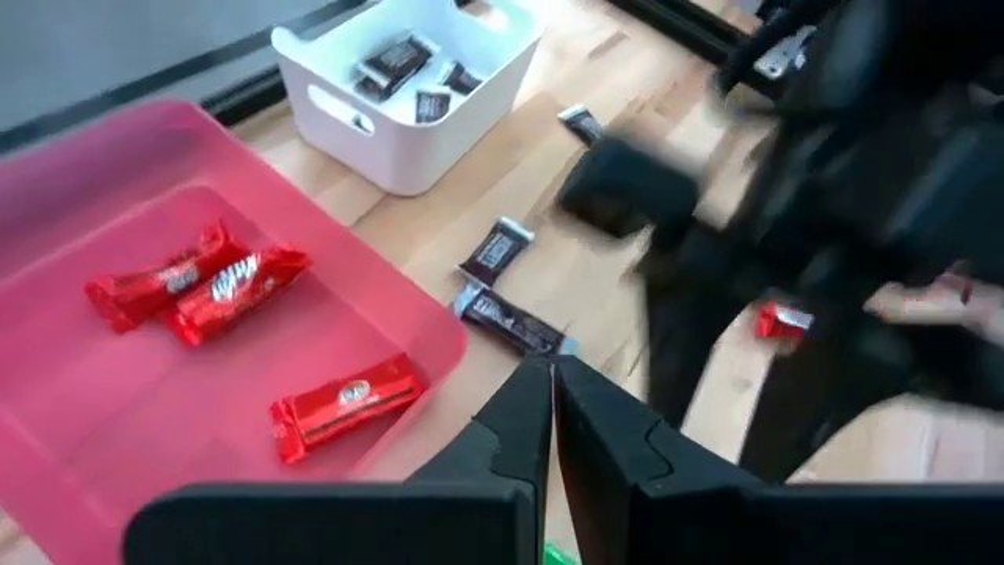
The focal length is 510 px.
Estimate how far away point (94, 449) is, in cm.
26.4
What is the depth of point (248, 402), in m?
0.293
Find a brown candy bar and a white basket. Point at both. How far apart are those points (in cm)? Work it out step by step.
Brown candy bar: at (527, 335), depth ≈ 34.8 cm
White basket: at (402, 154), depth ≈ 35.8 cm
Difference in the image plane ≈ 15.4 cm
Depth difference = 35.8 - 34.8 = 1.0 cm
Distance = √(difference in the image plane² + depth difference²) = √(15.4² + 1.0²) = 15.4 cm
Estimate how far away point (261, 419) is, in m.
0.290
